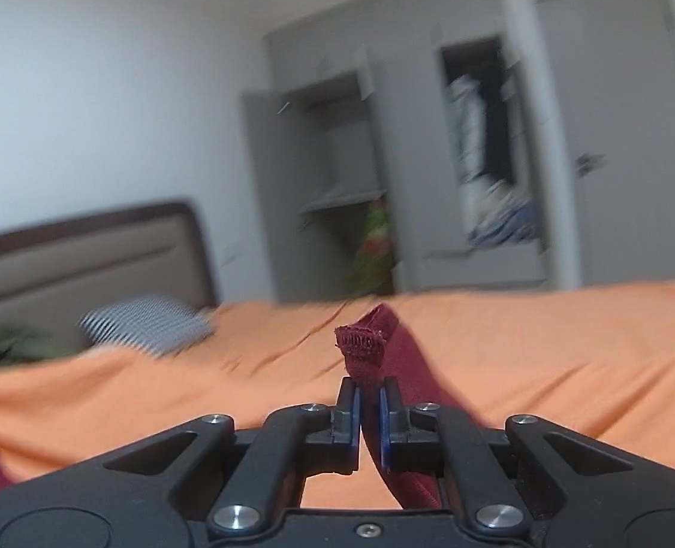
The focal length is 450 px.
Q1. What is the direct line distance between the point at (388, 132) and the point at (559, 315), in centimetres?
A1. About 183.6 centimetres, straight-line.

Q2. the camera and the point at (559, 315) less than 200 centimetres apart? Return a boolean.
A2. True

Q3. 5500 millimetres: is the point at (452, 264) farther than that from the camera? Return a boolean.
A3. False

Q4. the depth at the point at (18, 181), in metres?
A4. Maybe 1.586 metres.

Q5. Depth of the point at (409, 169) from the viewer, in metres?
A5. It's 2.694 metres away.

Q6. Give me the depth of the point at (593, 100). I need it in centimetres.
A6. 208.6 centimetres from the camera.

